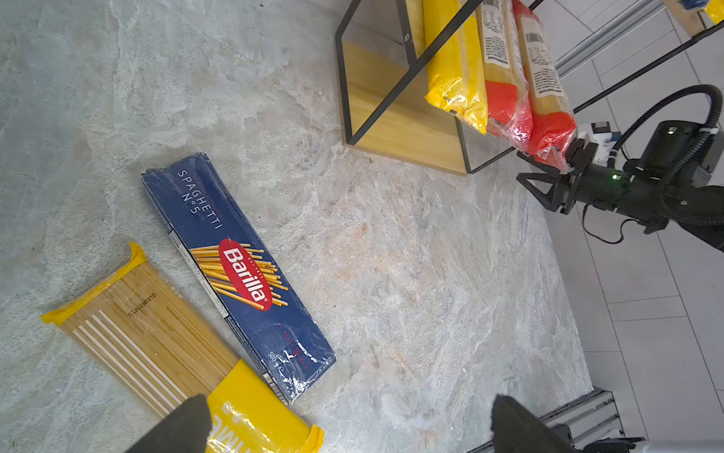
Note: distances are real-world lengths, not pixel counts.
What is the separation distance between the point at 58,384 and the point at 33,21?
34.3 cm

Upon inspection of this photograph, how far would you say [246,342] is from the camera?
312 millimetres

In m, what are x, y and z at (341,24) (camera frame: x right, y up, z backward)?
(-0.038, 0.340, -0.554)

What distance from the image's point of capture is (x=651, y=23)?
715 mm

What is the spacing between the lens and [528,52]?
46.5 centimetres

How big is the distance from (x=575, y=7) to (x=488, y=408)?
787mm

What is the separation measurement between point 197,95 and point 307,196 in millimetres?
183

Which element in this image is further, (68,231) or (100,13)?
(100,13)

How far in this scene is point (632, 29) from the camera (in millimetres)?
740

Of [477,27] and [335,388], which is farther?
[477,27]

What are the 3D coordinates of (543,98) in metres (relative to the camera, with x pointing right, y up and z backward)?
(0.243, 0.160, -0.419)

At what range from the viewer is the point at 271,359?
0.314 meters

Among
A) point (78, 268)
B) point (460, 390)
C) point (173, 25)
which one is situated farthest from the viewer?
point (460, 390)

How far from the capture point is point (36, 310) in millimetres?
253

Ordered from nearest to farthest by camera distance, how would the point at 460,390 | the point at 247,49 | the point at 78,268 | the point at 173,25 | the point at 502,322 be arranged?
1. the point at 78,268
2. the point at 173,25
3. the point at 247,49
4. the point at 460,390
5. the point at 502,322

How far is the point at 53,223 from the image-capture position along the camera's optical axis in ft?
0.905

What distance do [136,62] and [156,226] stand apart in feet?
0.630

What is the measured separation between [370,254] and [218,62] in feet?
1.085

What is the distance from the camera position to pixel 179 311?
290mm

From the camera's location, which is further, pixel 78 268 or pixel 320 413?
pixel 320 413

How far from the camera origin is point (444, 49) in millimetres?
352

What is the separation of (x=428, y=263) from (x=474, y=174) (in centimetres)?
26.1

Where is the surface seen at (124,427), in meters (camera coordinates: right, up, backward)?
(-0.211, -0.167, -0.262)
